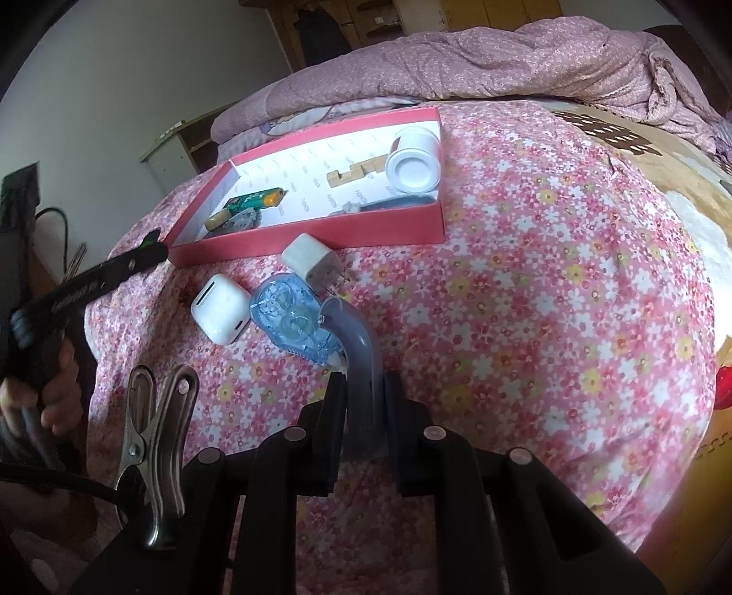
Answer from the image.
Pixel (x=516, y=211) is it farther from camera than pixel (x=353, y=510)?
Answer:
Yes.
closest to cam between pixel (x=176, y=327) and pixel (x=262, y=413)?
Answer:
Pixel (x=262, y=413).
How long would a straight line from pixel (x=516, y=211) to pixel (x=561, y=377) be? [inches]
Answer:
Around 4.4 inches.
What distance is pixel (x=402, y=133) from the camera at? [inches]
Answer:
Around 7.2 inches.
